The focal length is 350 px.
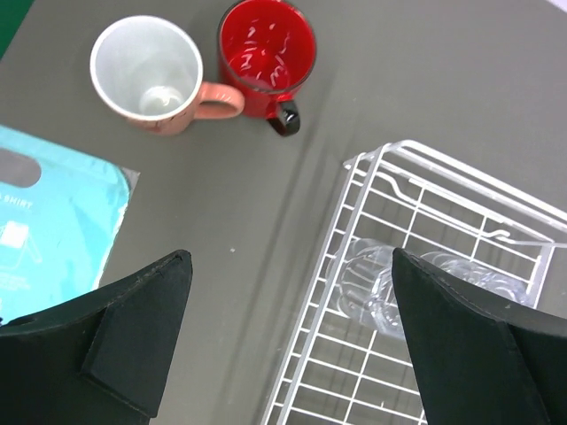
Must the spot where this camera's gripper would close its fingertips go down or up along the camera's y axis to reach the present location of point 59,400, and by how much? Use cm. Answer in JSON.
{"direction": "down", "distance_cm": 1.9}

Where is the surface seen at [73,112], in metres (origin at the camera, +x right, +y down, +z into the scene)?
(-0.215, -0.101, 0.344)

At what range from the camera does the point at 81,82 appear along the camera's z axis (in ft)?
1.14

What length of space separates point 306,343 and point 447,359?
0.22 meters

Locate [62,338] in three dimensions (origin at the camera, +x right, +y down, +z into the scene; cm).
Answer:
(-4.5, 2.5, 6.8)

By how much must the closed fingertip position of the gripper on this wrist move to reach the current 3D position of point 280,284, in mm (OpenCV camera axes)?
(-9, 59, 231)

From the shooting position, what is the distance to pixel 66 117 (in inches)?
13.49

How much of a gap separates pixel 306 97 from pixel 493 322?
0.36 meters

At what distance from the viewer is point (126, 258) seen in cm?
34.8

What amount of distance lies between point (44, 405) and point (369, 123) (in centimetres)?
40.0

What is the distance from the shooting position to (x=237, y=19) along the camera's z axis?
0.31 meters

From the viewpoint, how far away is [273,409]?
14.59 inches

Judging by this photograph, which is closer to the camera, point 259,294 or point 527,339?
point 527,339

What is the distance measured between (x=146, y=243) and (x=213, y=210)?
7.6 cm

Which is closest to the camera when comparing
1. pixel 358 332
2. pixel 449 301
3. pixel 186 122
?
pixel 449 301

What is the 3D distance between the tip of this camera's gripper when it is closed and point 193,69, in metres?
0.21

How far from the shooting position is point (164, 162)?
0.36 m

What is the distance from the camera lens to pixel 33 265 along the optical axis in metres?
0.33

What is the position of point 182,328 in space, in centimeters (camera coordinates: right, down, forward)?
(-10.9, 11.9, 35.7)

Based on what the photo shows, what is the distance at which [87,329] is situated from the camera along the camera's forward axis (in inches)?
2.99

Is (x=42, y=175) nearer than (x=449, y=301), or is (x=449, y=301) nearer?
(x=449, y=301)

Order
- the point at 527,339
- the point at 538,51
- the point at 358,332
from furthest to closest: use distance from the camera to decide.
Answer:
the point at 538,51
the point at 358,332
the point at 527,339

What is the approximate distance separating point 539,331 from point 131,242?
0.35 meters

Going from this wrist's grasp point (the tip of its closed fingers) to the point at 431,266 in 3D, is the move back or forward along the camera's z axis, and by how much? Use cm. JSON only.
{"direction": "back", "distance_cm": 3.2}

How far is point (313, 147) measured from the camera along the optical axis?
39.5 cm

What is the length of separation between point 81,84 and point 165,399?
0.33m

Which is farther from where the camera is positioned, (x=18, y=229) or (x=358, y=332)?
(x=358, y=332)
